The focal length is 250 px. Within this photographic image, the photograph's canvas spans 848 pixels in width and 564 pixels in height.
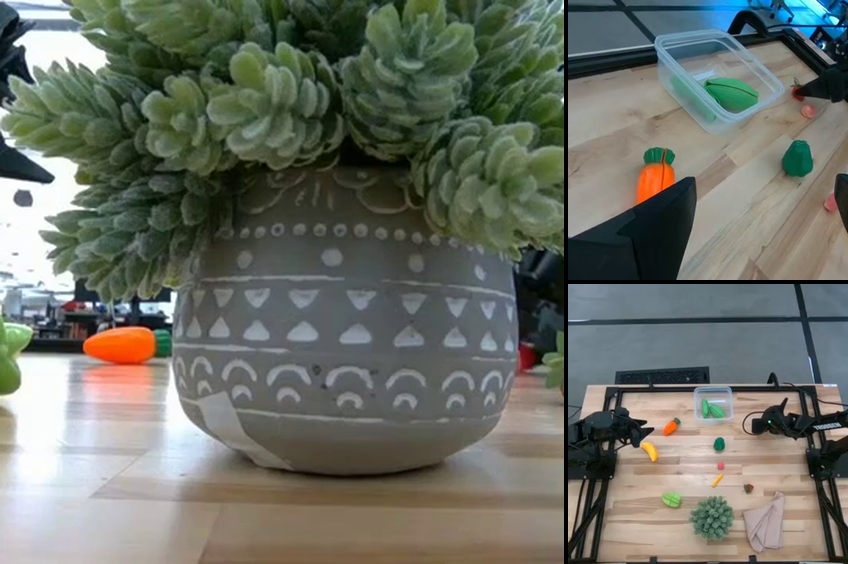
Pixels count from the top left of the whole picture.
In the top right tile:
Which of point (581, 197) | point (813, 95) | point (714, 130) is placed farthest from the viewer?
point (813, 95)

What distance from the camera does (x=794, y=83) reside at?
0.60 m

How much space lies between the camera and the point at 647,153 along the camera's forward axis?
0.29m

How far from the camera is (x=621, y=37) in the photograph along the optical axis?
183.0 cm

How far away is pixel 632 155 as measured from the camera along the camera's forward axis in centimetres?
31.7

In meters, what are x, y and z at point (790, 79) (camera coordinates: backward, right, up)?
(-0.606, 0.206, 0.150)

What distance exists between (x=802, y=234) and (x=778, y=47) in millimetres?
537

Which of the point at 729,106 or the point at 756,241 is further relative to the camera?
the point at 729,106

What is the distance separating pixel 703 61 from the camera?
0.50 metres

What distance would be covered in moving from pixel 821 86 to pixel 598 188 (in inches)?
17.64

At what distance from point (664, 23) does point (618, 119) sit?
2.09 meters

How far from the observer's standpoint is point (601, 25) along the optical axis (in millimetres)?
1825

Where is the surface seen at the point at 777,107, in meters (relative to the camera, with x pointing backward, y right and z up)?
(-0.505, 0.143, 0.066)

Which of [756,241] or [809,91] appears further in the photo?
[809,91]

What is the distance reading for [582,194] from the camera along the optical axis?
0.883 feet

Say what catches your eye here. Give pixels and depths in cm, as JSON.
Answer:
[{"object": "carrot", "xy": [656, 173], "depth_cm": 27.3}]

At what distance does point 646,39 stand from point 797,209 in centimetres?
187.4

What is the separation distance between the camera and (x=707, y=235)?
0.29m
